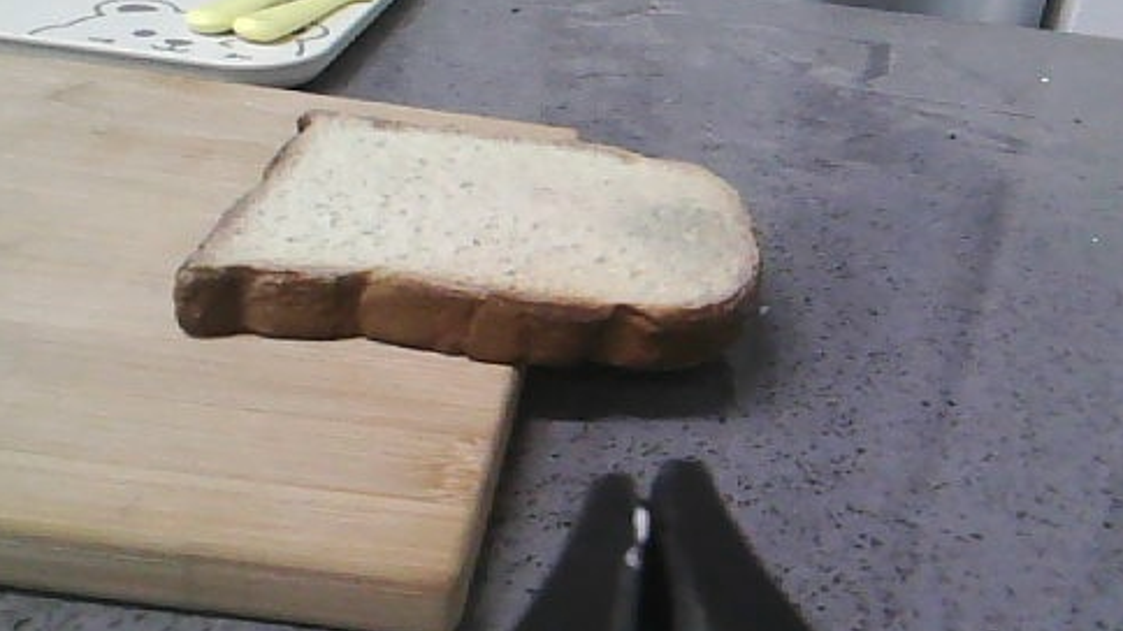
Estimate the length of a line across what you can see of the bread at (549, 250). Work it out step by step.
Real size ≈ 13.6 cm
Endpoints: (221, 220), (759, 270)
Size in the image = √((759 − 221)² + (270 − 220)²) = 540 px
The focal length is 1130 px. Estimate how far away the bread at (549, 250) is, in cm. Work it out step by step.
Distance from the camera = focal length × real size ÷ size in the image = 1130 × 13.6 ÷ 540 = 28.5 cm
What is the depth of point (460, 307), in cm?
26.6
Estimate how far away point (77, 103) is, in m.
0.38
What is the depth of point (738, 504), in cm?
26.0
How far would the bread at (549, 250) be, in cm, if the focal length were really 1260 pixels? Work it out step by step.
Distance from the camera = focal length × real size ÷ size in the image = 1260 × 13.6 ÷ 540 = 31.7 cm
